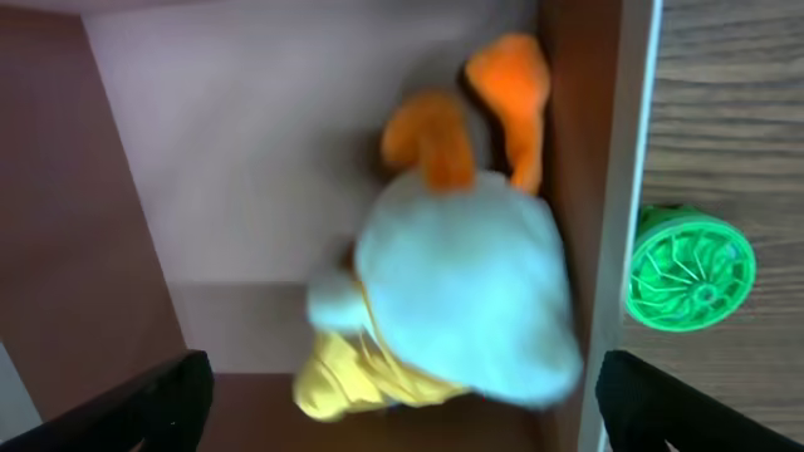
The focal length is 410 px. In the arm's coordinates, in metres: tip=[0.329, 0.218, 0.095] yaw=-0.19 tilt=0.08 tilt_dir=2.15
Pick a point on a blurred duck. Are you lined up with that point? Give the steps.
Blurred duck: pixel (465, 289)
Going straight down, the gripper lands at: (405, 294)
Gap right in the picture ≈ 0.019 m
Gap up in the picture ≈ 0.004 m
Picture right, in the arm's axes = (cos(yaw), sin(yaw)) = (cos(-0.19), sin(-0.19)) = (0.982, -0.189)
Picture up, in the arm's axes = (-sin(yaw), cos(yaw)) = (0.189, 0.982)
Move = gap right × picture right + gap up × picture up = 0.019 × (0.982, -0.189) + 0.004 × (0.189, 0.982) = (0.019, 0.000) m
Target = tip + move = (0.329, 0.218) + (0.019, 0.000) = (0.348, 0.218) m
Length of the move = √(0.019² + 0.000²) = 0.019 m
Lined up (within 0.02 m)? 0.019 < 0.02, so yes
